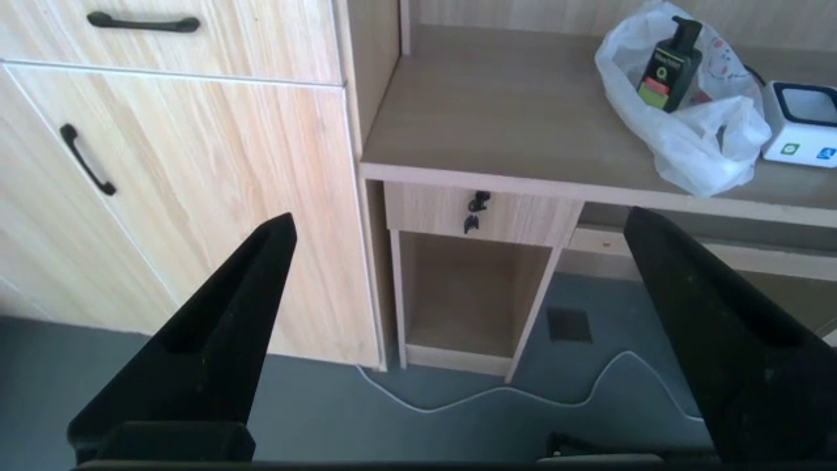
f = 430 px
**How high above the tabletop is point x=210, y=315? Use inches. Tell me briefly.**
It's 12.3 inches up.

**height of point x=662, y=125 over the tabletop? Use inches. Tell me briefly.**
It's 2.3 inches up.

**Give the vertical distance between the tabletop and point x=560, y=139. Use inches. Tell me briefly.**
Its height is 0.0 inches.

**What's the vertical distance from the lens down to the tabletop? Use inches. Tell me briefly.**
It's 15.6 inches up.

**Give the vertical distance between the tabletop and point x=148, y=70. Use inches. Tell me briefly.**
It's 4.4 inches up.

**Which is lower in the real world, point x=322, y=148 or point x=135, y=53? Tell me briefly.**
Point x=322, y=148 is lower.

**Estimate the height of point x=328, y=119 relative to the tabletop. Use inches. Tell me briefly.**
It's 2.5 inches up.

